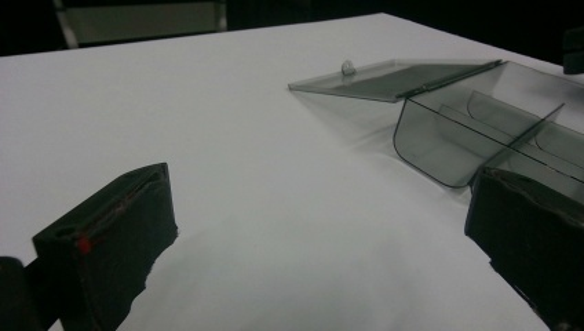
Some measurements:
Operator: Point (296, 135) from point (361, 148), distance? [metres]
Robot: About 0.050 m
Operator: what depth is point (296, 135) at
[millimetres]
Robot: About 233 mm
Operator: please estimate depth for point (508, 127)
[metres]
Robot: About 0.275 m
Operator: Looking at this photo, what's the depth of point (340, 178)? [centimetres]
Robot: About 19.8 cm
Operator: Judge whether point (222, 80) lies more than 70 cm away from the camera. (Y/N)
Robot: N
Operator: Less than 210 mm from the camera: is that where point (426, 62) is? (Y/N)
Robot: N
